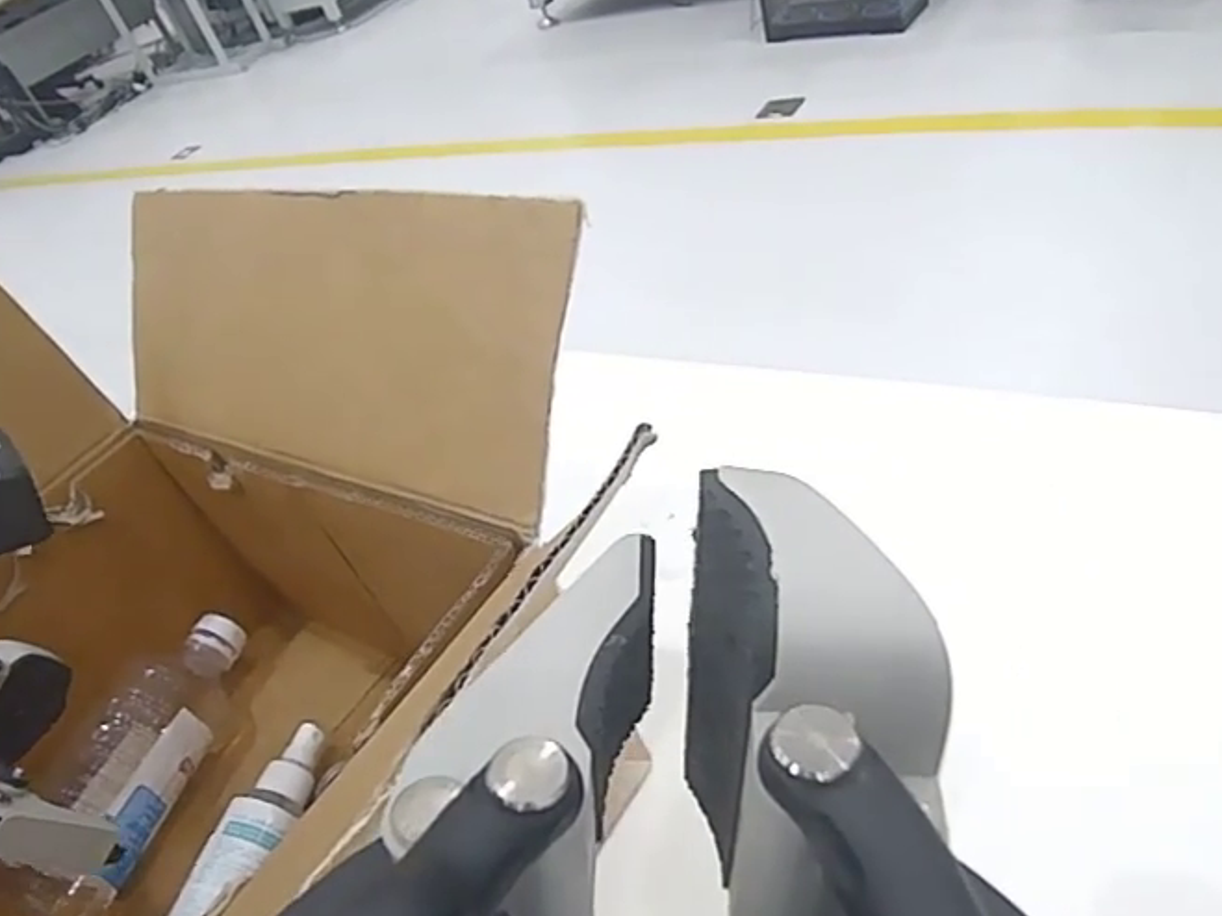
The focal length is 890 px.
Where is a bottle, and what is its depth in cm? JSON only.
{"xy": [132, 759], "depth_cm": 45.5}
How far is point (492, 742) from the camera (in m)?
0.092
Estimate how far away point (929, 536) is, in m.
0.483
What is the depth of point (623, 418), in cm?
62.9
